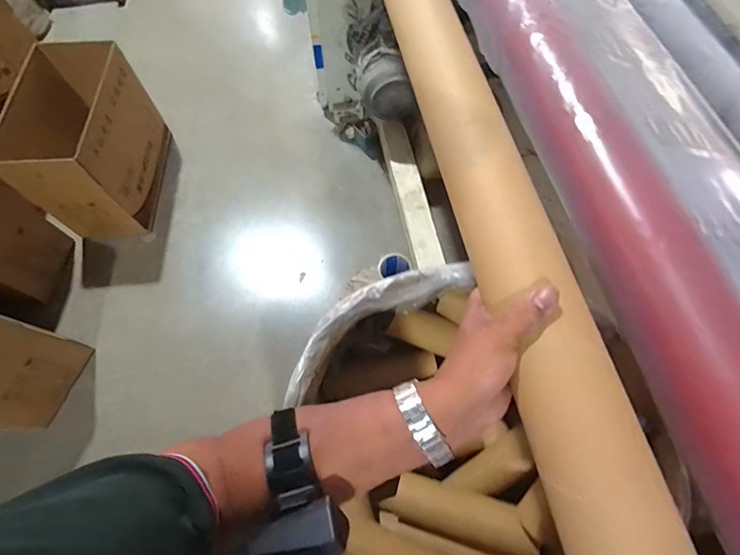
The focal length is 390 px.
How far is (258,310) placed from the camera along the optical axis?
1484 mm

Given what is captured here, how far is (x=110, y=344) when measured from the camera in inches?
55.10

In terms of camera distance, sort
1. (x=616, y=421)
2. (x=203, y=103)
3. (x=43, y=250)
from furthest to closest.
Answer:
1. (x=203, y=103)
2. (x=43, y=250)
3. (x=616, y=421)

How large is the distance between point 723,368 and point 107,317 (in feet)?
5.507

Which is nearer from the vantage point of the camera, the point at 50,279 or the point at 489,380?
the point at 489,380

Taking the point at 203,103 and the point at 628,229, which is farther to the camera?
the point at 203,103

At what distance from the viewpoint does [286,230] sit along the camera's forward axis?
5.257 ft

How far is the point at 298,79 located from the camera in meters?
2.187

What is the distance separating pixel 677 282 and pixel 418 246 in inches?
40.30

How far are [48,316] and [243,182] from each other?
0.895 meters

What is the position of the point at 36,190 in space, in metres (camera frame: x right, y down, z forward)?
(-1.175, -0.310, 1.353)

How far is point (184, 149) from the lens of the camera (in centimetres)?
181.2

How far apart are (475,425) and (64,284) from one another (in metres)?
1.732

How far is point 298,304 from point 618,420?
1.293 metres

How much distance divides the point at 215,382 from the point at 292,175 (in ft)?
2.896

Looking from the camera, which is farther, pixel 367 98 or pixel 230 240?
pixel 230 240

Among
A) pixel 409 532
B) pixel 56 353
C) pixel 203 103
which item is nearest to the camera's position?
pixel 409 532

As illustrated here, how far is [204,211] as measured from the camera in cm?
155.7

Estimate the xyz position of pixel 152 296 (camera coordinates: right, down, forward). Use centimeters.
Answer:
(-81.8, 6.7, 145.8)

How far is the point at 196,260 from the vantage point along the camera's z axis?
1507mm

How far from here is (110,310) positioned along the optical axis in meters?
1.436

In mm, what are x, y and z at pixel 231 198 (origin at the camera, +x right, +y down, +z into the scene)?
(-572, -329, 1590)

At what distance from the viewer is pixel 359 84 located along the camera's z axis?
4.531 feet
